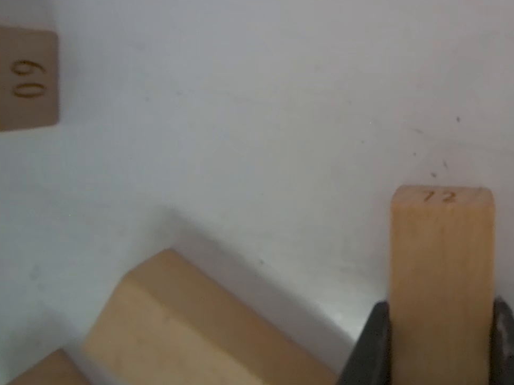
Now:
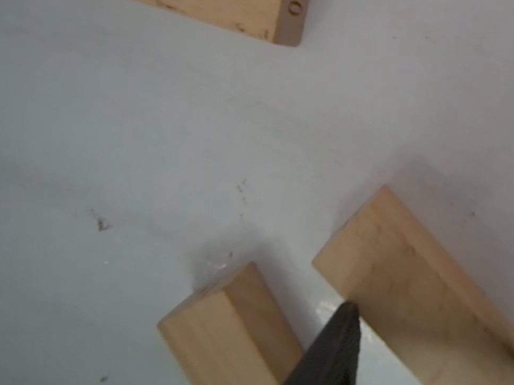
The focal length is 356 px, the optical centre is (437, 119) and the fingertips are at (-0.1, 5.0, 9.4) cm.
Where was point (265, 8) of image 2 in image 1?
out of view
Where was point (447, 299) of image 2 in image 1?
[220, 361]
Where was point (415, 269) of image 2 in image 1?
[181, 337]
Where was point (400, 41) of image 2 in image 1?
[153, 102]
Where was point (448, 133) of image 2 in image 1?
[218, 185]
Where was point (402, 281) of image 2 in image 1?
[170, 350]
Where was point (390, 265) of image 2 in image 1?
[155, 336]
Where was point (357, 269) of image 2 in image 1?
[124, 346]
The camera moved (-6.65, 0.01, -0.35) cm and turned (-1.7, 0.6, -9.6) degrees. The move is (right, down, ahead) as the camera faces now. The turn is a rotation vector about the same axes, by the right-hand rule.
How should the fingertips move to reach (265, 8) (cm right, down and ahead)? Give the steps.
Match in image 1: out of view, so can't triangulate
Estimated depth ≈ 8.7 cm
Right of the camera ≈ -4.2 cm
Down from the camera ≈ -2.5 cm
Offset = (right, down, depth) - fingertips = (-4.2, -2.5, 8.7) - (-0.1, 5.0, 9.4) = (-4.1, -7.5, -0.7) cm
Would closing now pinch that exact spot? no
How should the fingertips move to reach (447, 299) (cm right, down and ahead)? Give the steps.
Match in image 1: (220, 361)
Lens distortion: small
Corrected for the turn = (220, 361) rotated by (1.7, -0.6, 9.6) degrees = (183, 308)
Shift in x = 183 - 447 = -264 px
Pixels from centre = 183 - 437 = -254 px
Depth = (focal length * move right - pixels from centre * move ahead) / shift = (356 * (-6.65) - (-254) * (-0.35)) / (-264) = (-2367.4 - 88.9) / (-264) = -2456.3 / (-264) = 9.3 cm
Right of the camera ≈ 0.3 cm
Down from the camera ≈ 4.4 cm
Offset = (right, down, depth) - fingertips = (0.3, 4.4, 9.3) - (-0.1, 5.0, 9.4) = (0.4, -0.6, -0.1) cm
Would closing now pinch that exact spot? yes
